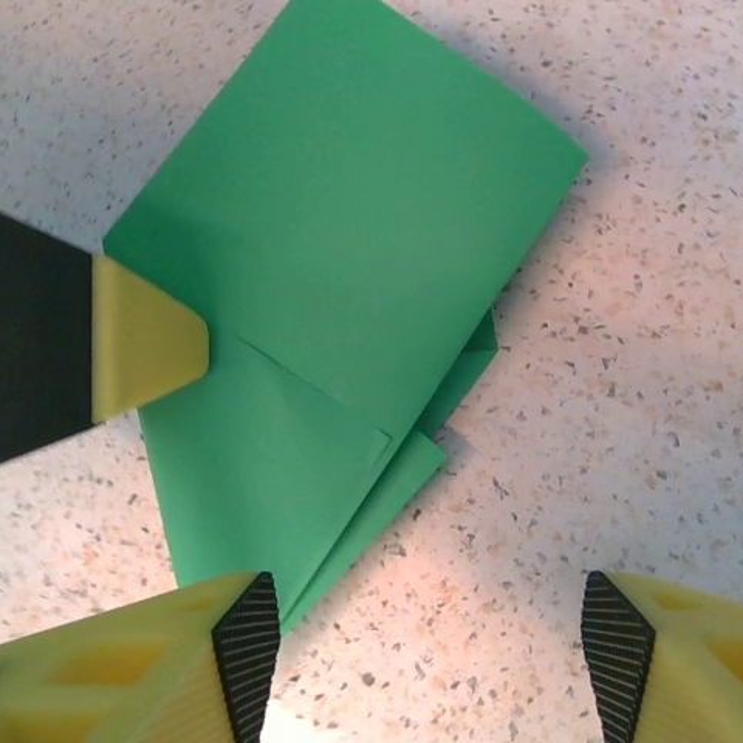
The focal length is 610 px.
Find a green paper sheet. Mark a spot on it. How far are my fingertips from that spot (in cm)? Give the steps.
Where the fingertips would meet: pixel (430, 602), depth: about 9.3 cm
Green paper sheet: pixel (345, 212), depth: about 16.3 cm
Forward = object depth - fingertip depth = 16.3 - 9.3 = 7.0 cm
Right of the fingertips: about -2.2 cm
Down from the fingertips: about -7.9 cm
Total distance = sqrt(forward^2 + right^2 + down^2) = sqrt(7.0^2 + (-2.2)^2 + (-7.9)^2) = 10.8 cm
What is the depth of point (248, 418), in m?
0.160
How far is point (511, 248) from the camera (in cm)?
16.9
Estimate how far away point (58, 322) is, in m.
0.118
